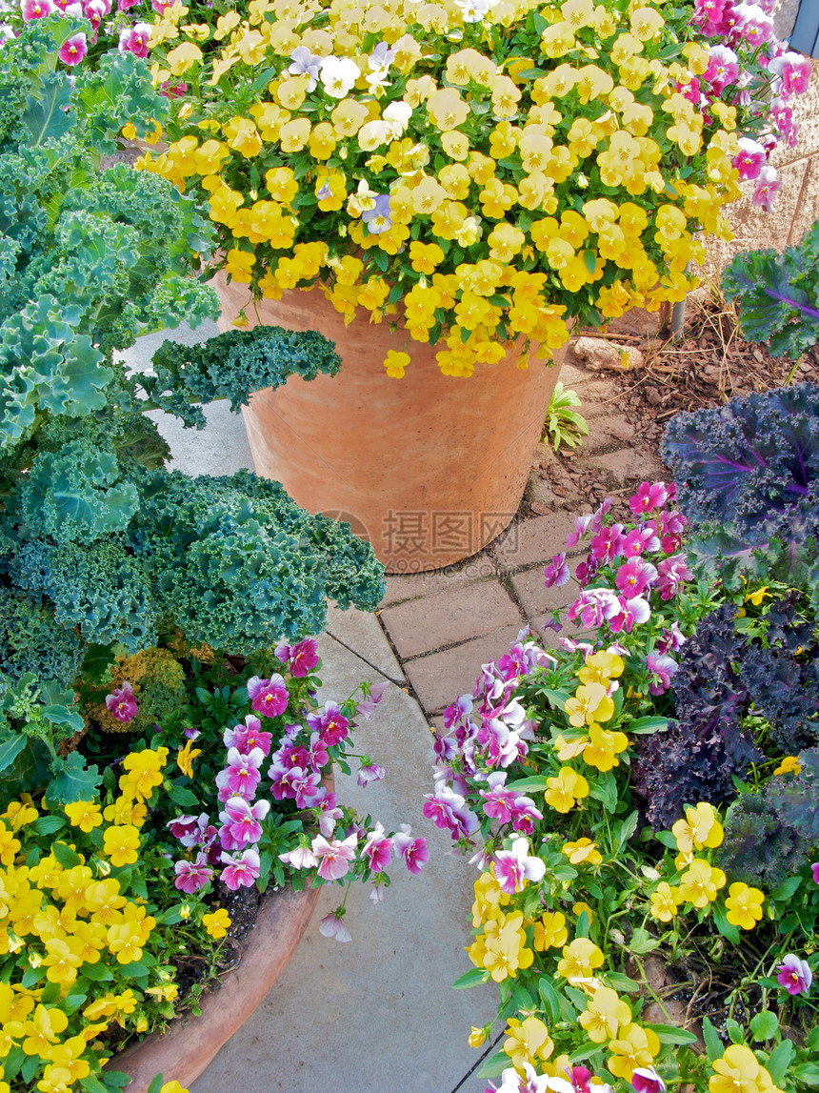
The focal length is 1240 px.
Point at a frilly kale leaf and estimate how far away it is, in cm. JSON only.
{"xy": [233, 367], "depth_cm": 115.2}
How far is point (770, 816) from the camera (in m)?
1.024
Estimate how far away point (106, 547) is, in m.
1.090
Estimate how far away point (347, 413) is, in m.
1.450
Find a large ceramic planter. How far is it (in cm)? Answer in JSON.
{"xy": [394, 434], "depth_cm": 147.3}
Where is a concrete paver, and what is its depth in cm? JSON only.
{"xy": [449, 617], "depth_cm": 162.6}
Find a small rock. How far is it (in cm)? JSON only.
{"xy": [608, 354], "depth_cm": 198.5}
